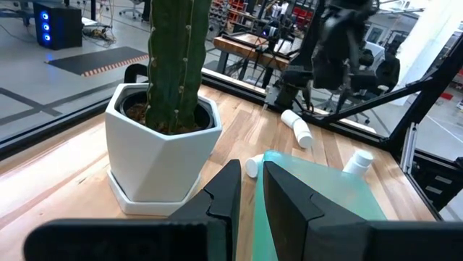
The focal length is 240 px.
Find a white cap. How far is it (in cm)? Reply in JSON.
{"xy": [255, 162], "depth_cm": 42.1}
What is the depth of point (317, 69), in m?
0.441
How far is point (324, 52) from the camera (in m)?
0.414
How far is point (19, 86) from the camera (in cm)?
214.3
